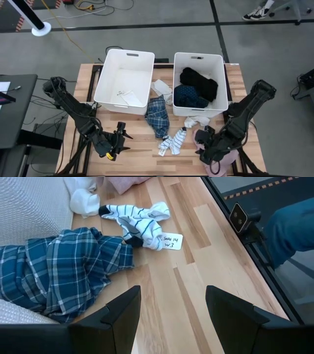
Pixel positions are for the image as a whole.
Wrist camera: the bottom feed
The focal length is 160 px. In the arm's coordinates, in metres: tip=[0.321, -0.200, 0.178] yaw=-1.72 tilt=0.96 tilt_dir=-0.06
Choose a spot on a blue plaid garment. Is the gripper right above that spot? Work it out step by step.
Blue plaid garment: pixel (54, 270)
Where the gripper would land: (179, 340)
Gap right in the picture: about -0.165 m
Gap up in the picture: about 0.074 m
Picture right, in the arm's axes = (cos(yaw), sin(yaw)) = (cos(-1.72), sin(-1.72)) = (-0.149, -0.989)
Picture up, in the arm's axes = (-sin(yaw), cos(yaw)) = (0.989, -0.149)
Move = gap right * picture right + gap up * picture up = -0.165 * (-0.149, -0.989) + 0.074 * (0.989, -0.149) = (0.098, 0.152) m
New position = tip + move = (0.321, -0.200) + (0.098, 0.152) = (0.419, -0.048) m
Length of the move = sqrt(0.098^2 + 0.152^2) = 0.181 m
Lined up (within 0.02 m)? 0.181 >= 0.02, so no
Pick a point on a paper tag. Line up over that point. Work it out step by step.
Paper tag: pixel (169, 242)
Where the gripper would land: (179, 340)
Gap right in the picture: about -0.008 m
Gap up in the picture: about 0.186 m
Picture right, in the arm's axes = (cos(yaw), sin(yaw)) = (cos(-1.72), sin(-1.72)) = (-0.149, -0.989)
Picture up, in the arm's axes = (-sin(yaw), cos(yaw)) = (0.989, -0.149)
Move = gap right * picture right + gap up * picture up = -0.008 * (-0.149, -0.989) + 0.186 * (0.989, -0.149) = (0.185, -0.020) m
New position = tip + move = (0.321, -0.200) + (0.185, -0.020) = (0.506, -0.220) m
Length of the move = sqrt(0.185^2 + (-0.020)^2) = 0.186 m
Lined up before moving (within 0.02 m)? 0.186 >= 0.02, so no
